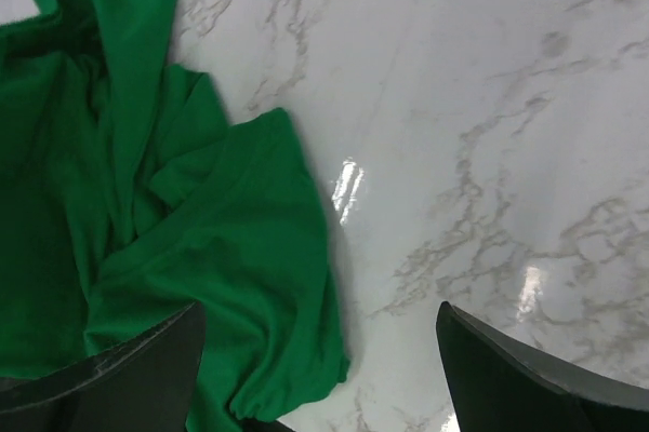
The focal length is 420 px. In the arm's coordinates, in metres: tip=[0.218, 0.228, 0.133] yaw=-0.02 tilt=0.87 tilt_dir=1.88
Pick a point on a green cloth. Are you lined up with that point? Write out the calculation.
Green cloth: pixel (130, 206)
Going straight down, the gripper lands at: (391, 279)
Error right in the image ≈ -0.172 m
Error up in the image ≈ 0.048 m
Image right, in the arm's axes = (cos(yaw), sin(yaw)) = (cos(-0.02), sin(-0.02)) = (1.000, -0.020)
Image up, in the arm's axes = (-sin(yaw), cos(yaw)) = (0.020, 1.000)
Move = error right × image right + error up × image up = -0.172 × (1.000, -0.020) + 0.048 × (0.020, 1.000) = (-0.171, 0.051) m
Target = tip + move = (0.218, 0.228) + (-0.171, 0.051) = (0.047, 0.279) m
Length of the move = √((-0.171)² + 0.051²) = 0.178 m
Lined up (within 0.02 m)? 0.178 ≥ 0.02, so no
